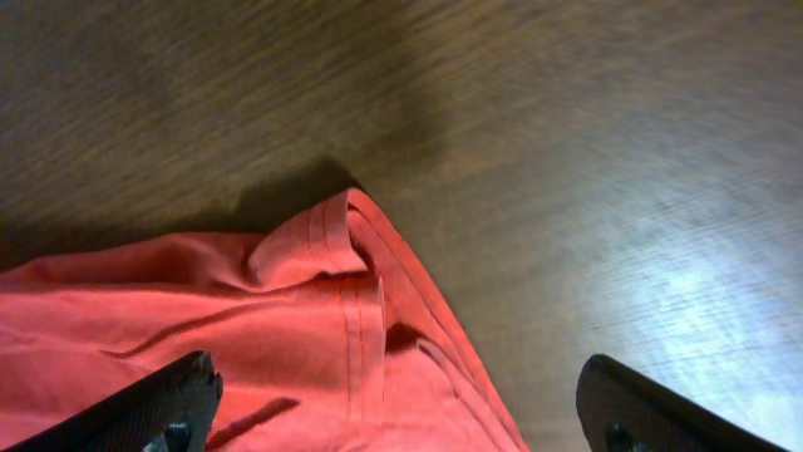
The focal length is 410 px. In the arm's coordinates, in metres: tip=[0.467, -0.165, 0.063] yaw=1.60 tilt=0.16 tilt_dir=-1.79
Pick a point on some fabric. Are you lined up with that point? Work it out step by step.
Fabric: at (310, 303)
Where the gripper would land: (426, 247)
Offset right in the image ~ -0.044 m
Offset up in the image ~ -0.022 m
Image right, in the arm's axes = (cos(yaw), sin(yaw)) = (cos(1.60), sin(1.60)) = (-0.029, 1.000)
Image up, in the arm's axes = (-sin(yaw), cos(yaw)) = (-1.000, -0.029)
Move = offset right * image right + offset up * image up = -0.044 * (-0.029, 1.000) + (-0.022) * (-1.000, -0.029) = (0.023, -0.043) m
New position = tip + move = (0.467, -0.165) + (0.023, -0.043) = (0.490, -0.208) m
Distance to move = sqrt(0.023**2 + (-0.043)**2) = 0.049 m
Lined up (within 0.02 m)? 0.049 >= 0.02, so no
